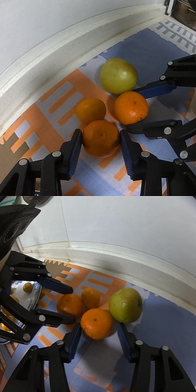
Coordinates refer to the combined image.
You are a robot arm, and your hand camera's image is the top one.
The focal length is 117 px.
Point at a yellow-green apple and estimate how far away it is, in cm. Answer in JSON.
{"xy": [118, 75], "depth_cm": 13.3}
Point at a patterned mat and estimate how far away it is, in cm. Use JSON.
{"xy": [102, 182], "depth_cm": 11.2}
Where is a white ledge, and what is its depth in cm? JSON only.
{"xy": [35, 69], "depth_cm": 15.2}
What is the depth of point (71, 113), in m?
0.15
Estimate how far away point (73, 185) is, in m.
0.11
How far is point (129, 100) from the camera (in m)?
0.12
